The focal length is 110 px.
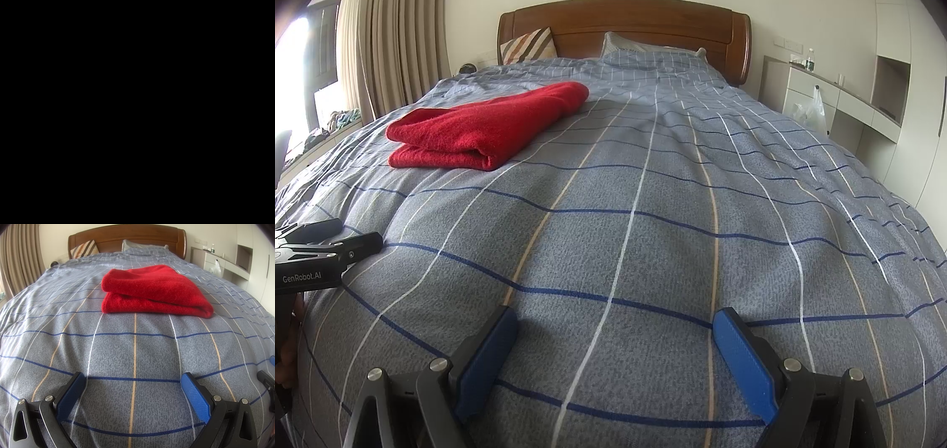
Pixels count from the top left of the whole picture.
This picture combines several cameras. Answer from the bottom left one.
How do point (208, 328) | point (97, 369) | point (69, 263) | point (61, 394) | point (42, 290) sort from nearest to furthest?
point (61, 394), point (97, 369), point (208, 328), point (42, 290), point (69, 263)

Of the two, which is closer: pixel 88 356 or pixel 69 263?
pixel 88 356

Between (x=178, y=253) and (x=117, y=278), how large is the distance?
178.5 cm

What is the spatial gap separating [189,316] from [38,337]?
0.226 metres

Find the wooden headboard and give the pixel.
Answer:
(134,237)

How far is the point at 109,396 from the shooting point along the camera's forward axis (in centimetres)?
7.7

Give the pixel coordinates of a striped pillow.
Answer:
(83,250)

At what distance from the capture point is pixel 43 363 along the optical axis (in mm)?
91

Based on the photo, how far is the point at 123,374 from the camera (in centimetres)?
9.2

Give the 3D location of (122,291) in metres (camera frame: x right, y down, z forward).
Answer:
(-0.019, -0.060, 0.144)

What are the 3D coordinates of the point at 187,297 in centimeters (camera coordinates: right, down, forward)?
(7.3, -5.6, 15.1)

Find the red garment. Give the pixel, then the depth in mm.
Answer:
[152,292], 146 mm

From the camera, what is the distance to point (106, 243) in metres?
1.198

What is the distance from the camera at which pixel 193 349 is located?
0.112 m

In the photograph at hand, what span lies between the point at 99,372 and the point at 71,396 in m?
0.033

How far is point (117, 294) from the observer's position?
0.532 feet

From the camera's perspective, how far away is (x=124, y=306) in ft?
0.512

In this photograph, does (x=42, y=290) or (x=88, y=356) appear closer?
(x=88, y=356)

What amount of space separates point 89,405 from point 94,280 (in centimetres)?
35.0

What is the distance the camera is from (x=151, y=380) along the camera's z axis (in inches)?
3.46
